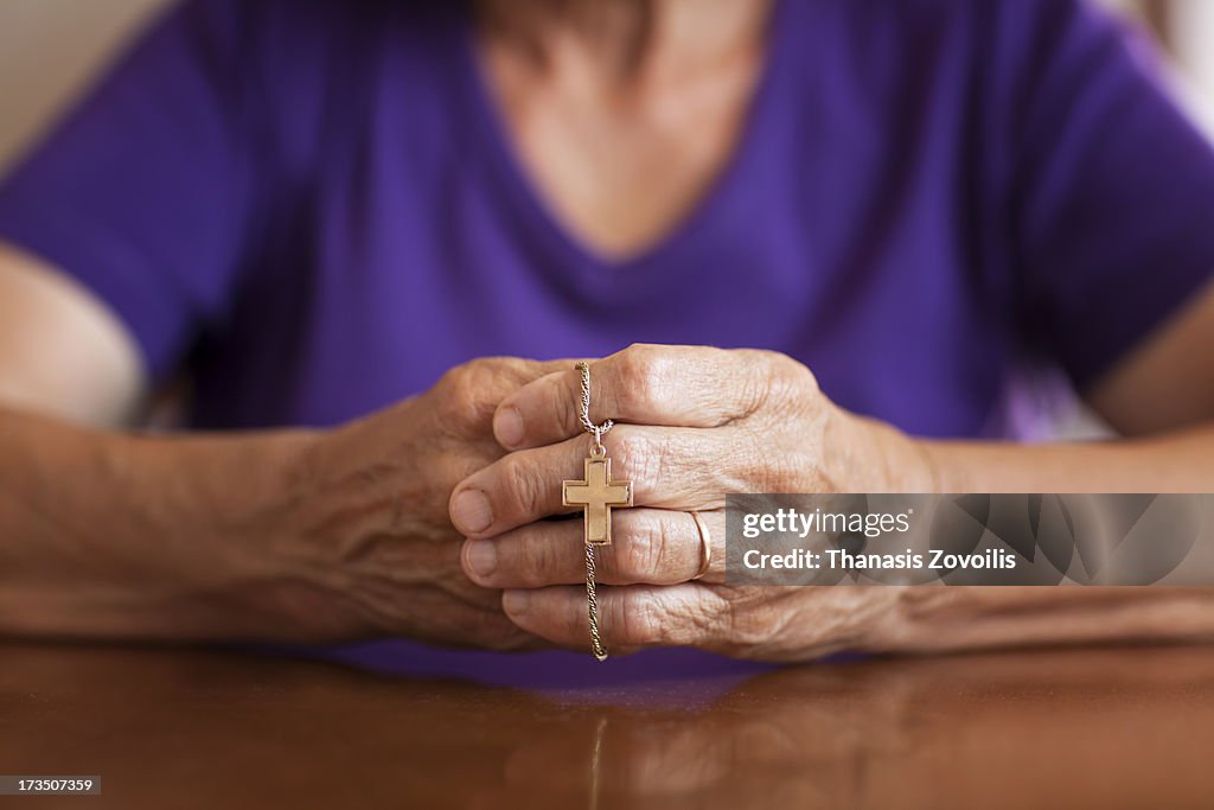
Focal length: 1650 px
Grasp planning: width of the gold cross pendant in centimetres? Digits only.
1.9

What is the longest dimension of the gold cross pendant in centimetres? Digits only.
2.7

